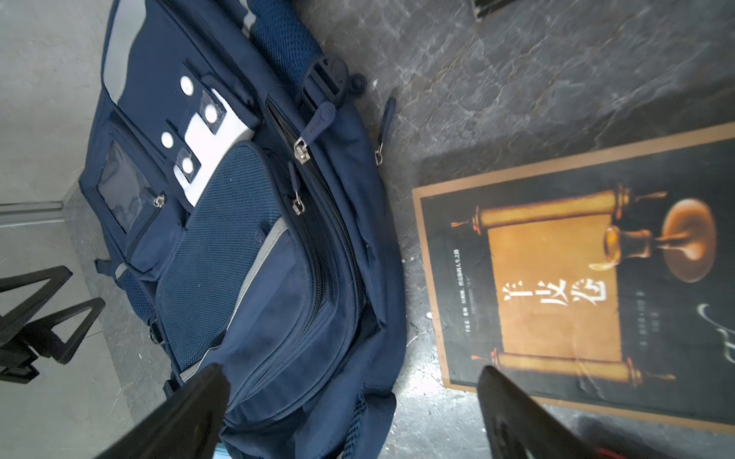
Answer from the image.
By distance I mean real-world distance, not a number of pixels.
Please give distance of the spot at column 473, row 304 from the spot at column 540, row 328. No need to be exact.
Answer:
They're about 4 cm apart.
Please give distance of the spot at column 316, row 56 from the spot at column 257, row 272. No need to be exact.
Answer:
They're about 15 cm apart.
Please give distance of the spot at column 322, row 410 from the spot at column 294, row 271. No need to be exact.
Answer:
They're about 11 cm apart.
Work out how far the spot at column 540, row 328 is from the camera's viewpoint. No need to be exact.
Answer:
Maybe 16 cm.
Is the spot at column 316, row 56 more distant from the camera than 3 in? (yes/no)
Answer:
yes
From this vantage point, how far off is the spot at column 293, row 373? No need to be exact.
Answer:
About 21 cm.
